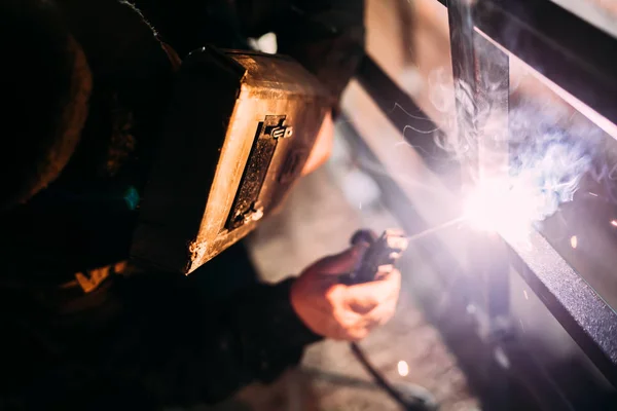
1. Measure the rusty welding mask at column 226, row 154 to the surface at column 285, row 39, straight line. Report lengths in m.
Roughly 0.390 m in a straight line.
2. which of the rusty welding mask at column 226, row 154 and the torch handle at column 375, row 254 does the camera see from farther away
The torch handle is further.
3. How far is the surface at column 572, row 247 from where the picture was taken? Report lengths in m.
Around 0.498 m.
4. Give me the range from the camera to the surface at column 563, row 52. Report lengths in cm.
About 31.1 cm.
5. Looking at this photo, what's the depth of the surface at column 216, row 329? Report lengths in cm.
Maybe 59.9 cm.
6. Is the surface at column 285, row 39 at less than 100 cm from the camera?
Yes
